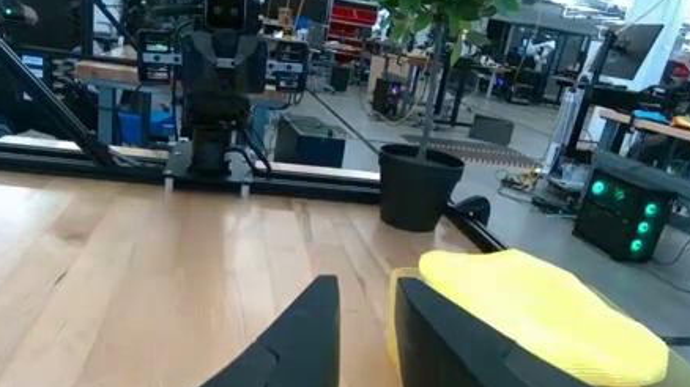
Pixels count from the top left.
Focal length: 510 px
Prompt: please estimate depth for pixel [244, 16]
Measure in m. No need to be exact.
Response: About 0.6 metres.

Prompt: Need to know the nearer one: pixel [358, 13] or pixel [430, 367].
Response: Pixel [430, 367] is in front.

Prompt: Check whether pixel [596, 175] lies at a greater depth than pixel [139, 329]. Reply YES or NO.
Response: YES

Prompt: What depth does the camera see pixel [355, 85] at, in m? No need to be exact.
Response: About 5.2 metres.

